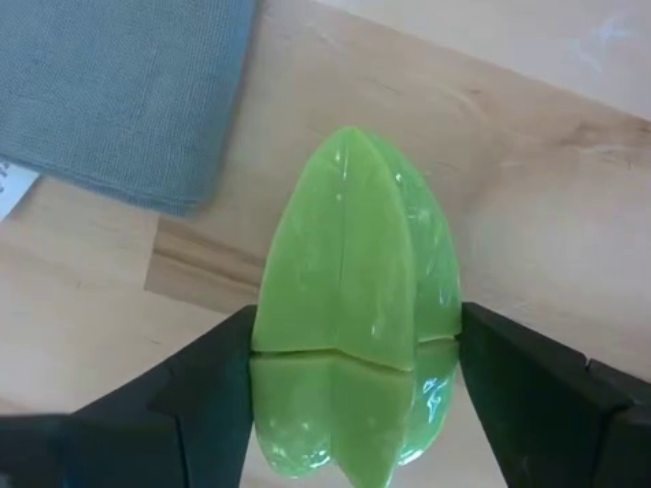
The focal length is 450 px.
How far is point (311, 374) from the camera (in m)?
0.091
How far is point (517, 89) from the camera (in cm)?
10.9
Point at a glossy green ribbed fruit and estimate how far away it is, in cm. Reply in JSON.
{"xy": [355, 317], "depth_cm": 9.1}
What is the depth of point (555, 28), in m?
0.105
